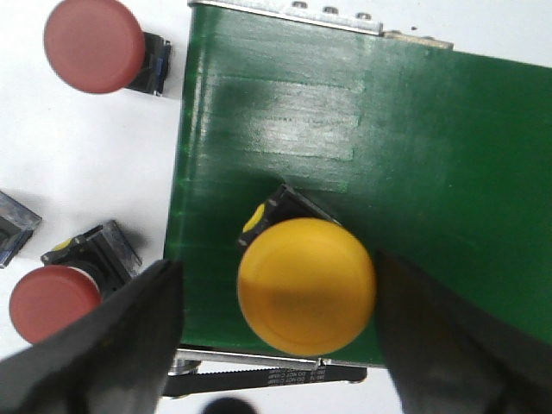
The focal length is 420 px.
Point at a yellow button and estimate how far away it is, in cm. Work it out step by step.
Location: (307, 279)
Opposite edges: (238, 286), (374, 286)
Apparent size = 374 - 238 = 136 px
Real size: about 4.0 cm
Distance = focal length * real size / apparent size = 420 * 4.0 / 136 = 12.4 cm
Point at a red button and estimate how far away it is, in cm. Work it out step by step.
Location: (95, 47)
Opposite edges: (45, 46), (144, 46)
Apparent size = 144 - 45 = 99 px
Real size: about 3.7 cm
Distance = focal length * real size / apparent size = 420 * 3.7 / 99 = 15.7 cm
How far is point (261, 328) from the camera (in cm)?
12.4
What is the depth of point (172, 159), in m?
0.250
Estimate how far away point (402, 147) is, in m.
0.189
